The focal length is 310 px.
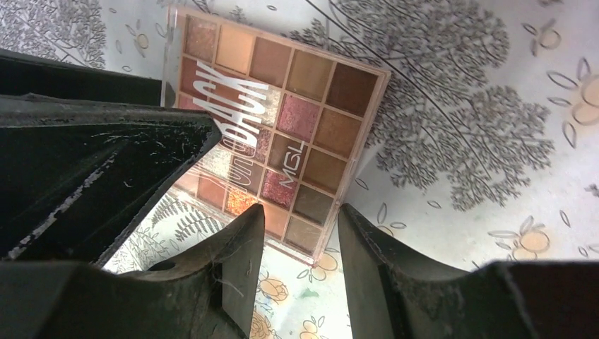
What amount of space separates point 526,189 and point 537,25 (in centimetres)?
6.0

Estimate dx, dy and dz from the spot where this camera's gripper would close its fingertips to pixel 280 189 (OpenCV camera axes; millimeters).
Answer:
(-11, -10, 7)

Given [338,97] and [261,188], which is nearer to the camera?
[338,97]

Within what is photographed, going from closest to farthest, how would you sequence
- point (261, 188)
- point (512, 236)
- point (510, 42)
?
point (510, 42), point (512, 236), point (261, 188)

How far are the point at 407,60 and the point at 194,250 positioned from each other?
104 millimetres

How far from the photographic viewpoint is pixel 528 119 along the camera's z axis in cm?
11.2

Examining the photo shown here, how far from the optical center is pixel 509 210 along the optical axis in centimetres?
12.4

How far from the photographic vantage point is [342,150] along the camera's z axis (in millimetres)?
139

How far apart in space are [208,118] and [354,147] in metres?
0.064

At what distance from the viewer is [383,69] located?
12.5 cm

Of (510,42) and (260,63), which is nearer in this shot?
(510,42)

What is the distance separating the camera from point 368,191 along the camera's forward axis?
0.145 m

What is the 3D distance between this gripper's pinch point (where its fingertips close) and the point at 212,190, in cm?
5.6

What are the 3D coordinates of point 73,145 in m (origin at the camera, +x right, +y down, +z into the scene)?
(-0.072, -0.009, 0.096)

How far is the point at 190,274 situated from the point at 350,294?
6.6cm

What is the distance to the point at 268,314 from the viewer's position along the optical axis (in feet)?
0.648

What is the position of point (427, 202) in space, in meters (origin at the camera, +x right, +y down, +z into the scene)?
(0.056, 0.013, 0.136)

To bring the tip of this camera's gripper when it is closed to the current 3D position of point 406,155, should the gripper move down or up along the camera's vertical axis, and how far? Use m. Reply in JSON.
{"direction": "up", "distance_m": 0.026}

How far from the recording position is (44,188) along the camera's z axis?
0.307 feet

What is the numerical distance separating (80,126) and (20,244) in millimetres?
39

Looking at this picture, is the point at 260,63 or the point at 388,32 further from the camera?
the point at 260,63

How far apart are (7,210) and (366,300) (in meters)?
0.107

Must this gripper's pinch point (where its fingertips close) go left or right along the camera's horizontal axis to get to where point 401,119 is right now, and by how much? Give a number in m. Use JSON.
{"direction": "right", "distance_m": 0.043}

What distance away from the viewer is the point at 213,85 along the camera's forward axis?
5.98 inches

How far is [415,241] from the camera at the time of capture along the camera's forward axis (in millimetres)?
144

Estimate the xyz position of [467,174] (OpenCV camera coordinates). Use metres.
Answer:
(0.069, 0.001, 0.126)

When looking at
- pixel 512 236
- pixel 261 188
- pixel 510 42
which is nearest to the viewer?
pixel 510 42
